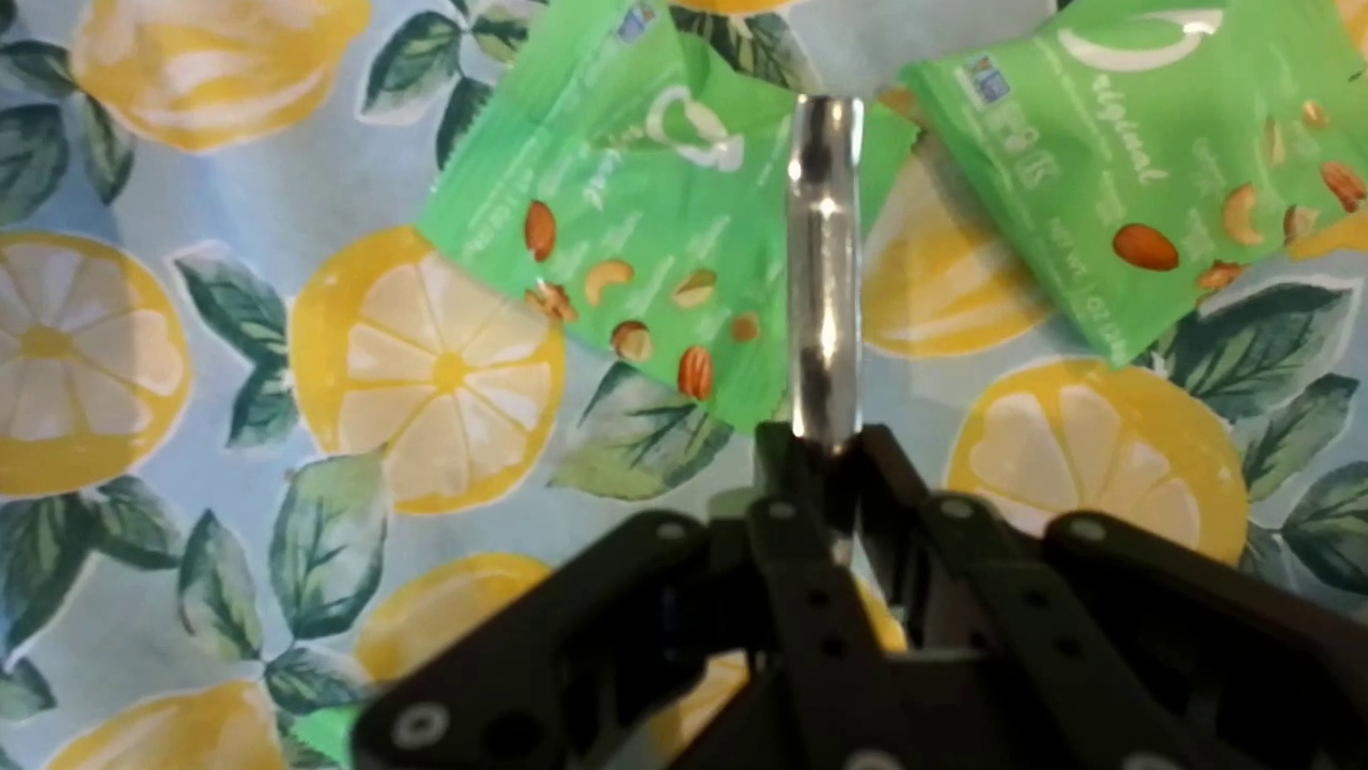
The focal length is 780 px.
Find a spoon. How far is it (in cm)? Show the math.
Location: (824, 274)
Opposite edges: (822, 462), (825, 96)
Span in pixels = sqrt((825 - 822)^2 + (462 - 96)^2) = 366 px
Actual span: about 7.3 cm
Depth = focal length * actual span / span in pixels = 780 * 7.3 / 366 = 15.6 cm
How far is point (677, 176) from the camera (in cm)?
18.1
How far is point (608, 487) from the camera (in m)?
0.21
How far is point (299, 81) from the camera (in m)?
0.21
